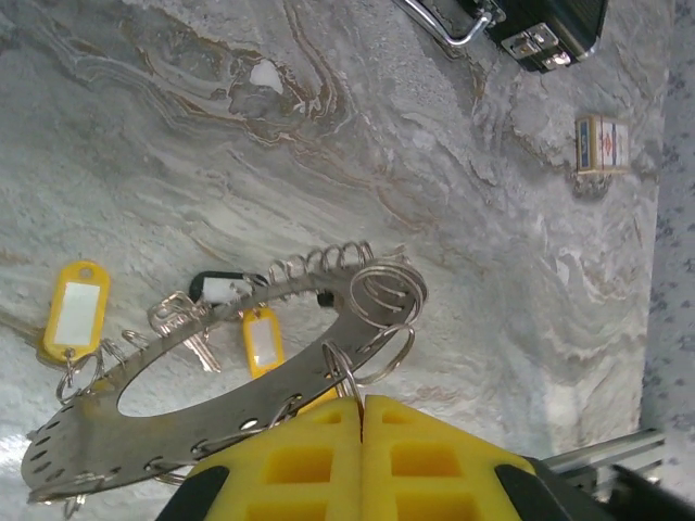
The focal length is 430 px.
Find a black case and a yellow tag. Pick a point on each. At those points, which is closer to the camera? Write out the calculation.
Black case: at (548, 35), depth ≈ 34.2 cm
Yellow tag: at (78, 308), depth ≈ 20.6 cm
Compare the depths: 20.6 < 34.2
Closer: yellow tag
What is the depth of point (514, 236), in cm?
40.4
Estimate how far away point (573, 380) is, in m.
0.477
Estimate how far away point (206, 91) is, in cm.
24.0
